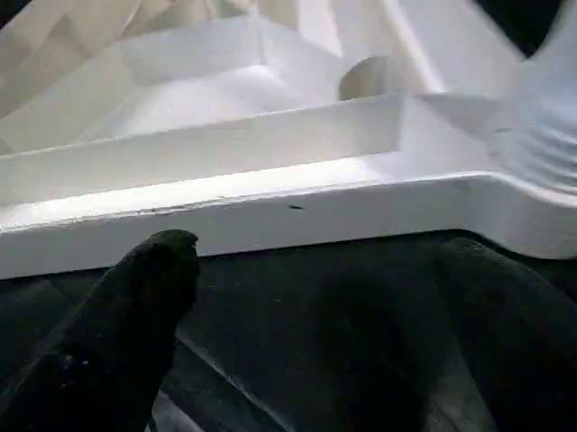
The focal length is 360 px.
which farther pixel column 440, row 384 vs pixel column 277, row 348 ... pixel column 277, row 348
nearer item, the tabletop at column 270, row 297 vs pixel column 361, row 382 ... pixel column 361, row 382
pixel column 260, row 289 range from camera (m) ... 0.160
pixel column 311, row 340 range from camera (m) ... 0.141
